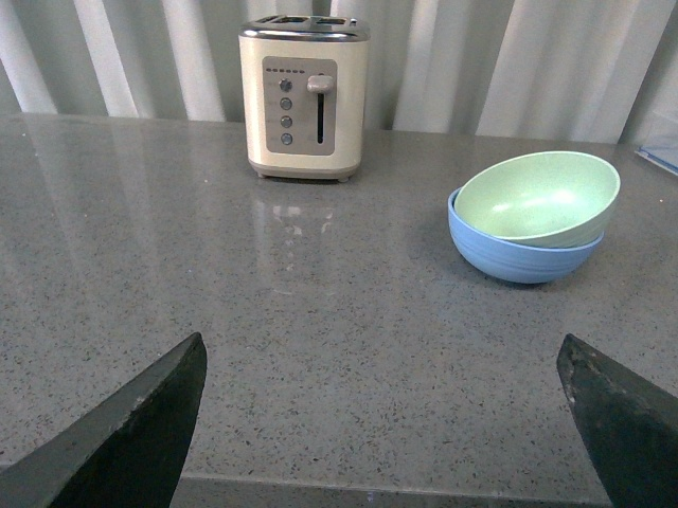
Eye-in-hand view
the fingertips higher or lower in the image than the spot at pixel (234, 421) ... Higher
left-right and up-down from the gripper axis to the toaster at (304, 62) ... Left: 1.8 in, then up: 1.0 in
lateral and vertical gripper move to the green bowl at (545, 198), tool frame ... Right: 7.8 in, then down: 3.5 in
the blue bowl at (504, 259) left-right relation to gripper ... Right
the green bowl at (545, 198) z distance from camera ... 16.6 in
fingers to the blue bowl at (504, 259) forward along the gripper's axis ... 8.8 in
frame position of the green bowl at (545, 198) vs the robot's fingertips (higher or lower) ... Higher
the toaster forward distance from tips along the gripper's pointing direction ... 17.3 in
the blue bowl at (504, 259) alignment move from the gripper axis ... Right: 5.0 in, then down: 4.1 in
